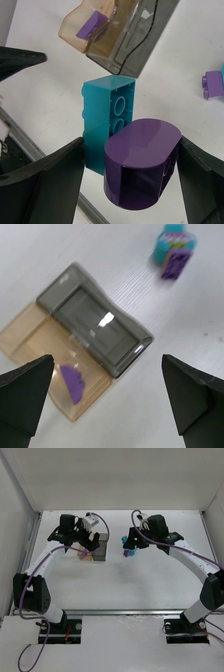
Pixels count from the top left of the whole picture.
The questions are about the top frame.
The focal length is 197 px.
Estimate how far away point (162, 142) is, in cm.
12.5
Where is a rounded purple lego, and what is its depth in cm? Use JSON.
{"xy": [142, 143], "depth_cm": 12.1}
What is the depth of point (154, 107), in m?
0.338
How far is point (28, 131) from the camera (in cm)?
52.0
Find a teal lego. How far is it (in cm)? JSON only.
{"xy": [105, 113], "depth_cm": 11.8}
